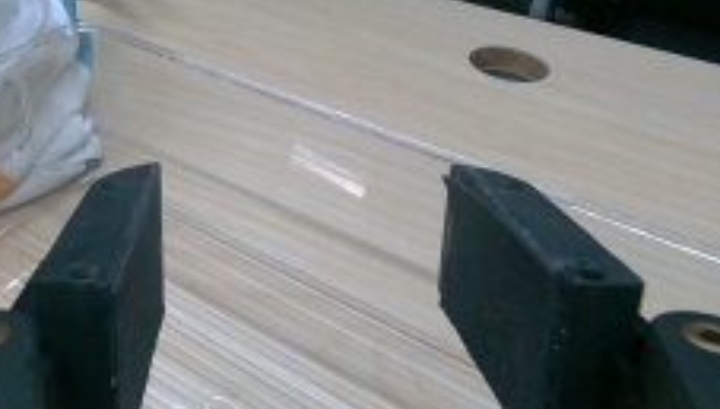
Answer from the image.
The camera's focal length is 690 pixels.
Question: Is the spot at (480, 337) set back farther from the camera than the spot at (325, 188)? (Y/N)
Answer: N

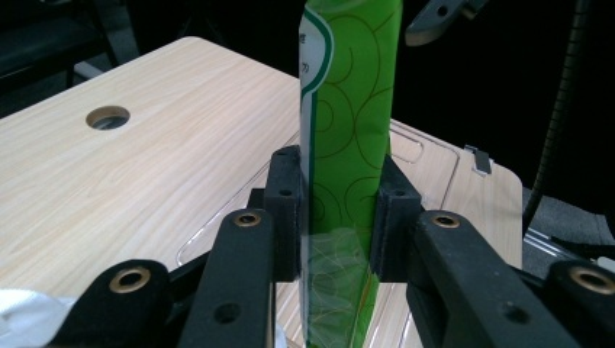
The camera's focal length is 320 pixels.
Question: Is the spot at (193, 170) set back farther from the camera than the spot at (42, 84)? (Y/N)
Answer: N

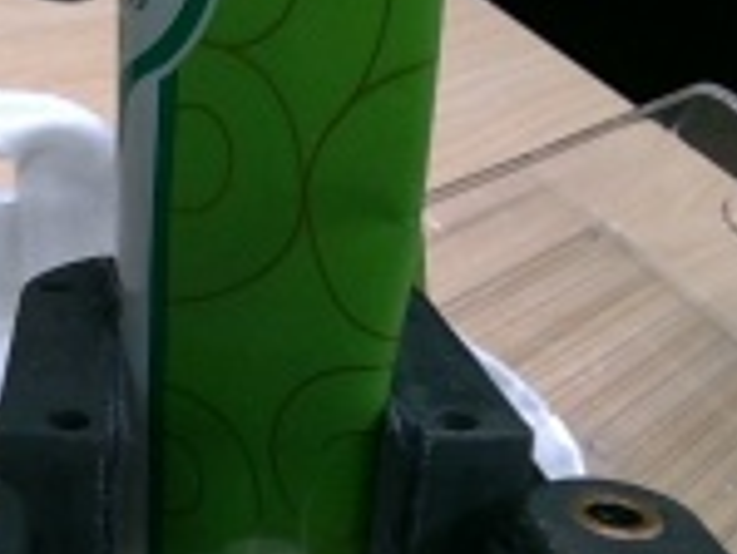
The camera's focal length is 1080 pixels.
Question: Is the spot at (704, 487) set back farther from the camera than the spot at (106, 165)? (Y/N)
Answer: Y

